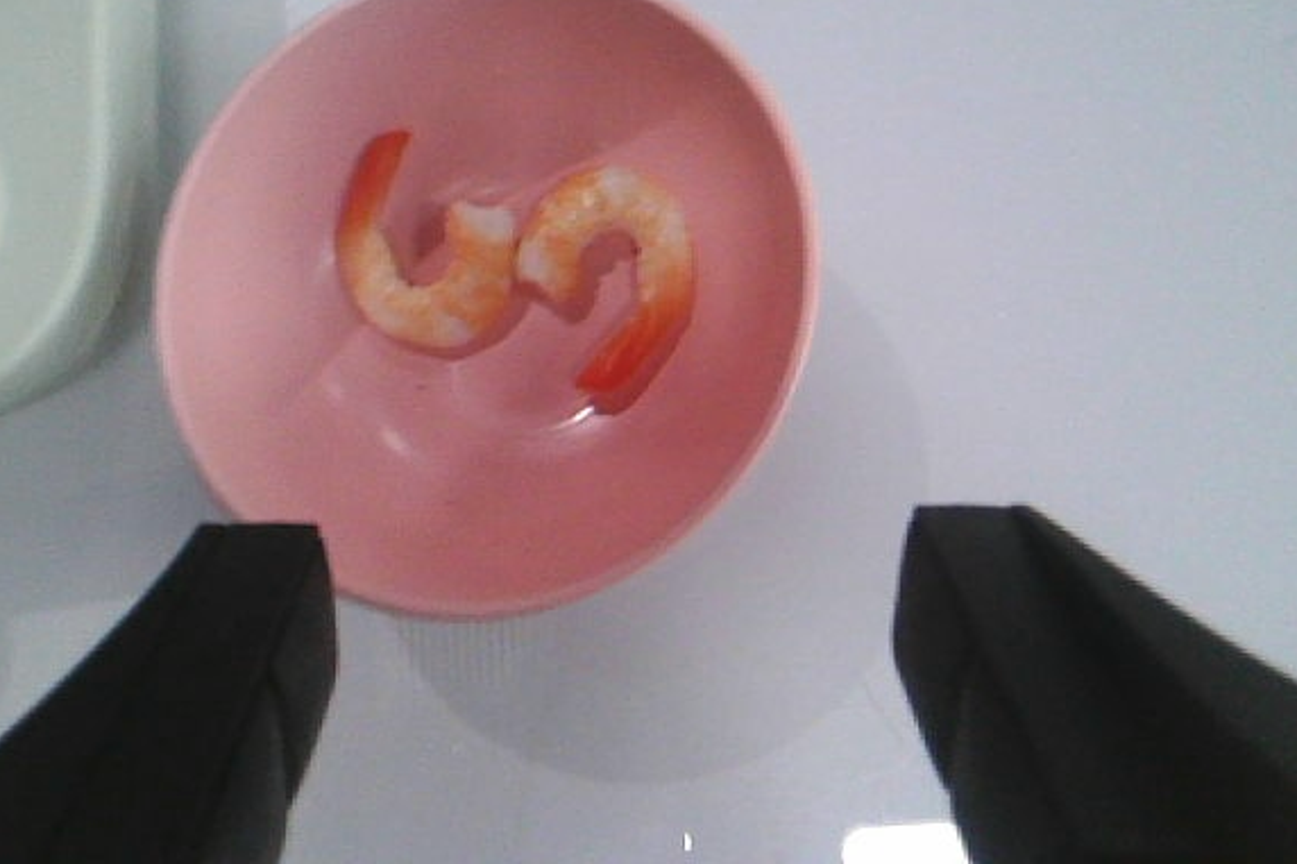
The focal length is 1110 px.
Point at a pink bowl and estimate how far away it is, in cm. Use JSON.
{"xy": [465, 488], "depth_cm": 25.4}
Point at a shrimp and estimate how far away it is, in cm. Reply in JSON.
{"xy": [445, 314], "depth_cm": 27.1}
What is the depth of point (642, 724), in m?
0.254
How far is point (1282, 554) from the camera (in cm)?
24.7
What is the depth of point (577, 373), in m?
0.268
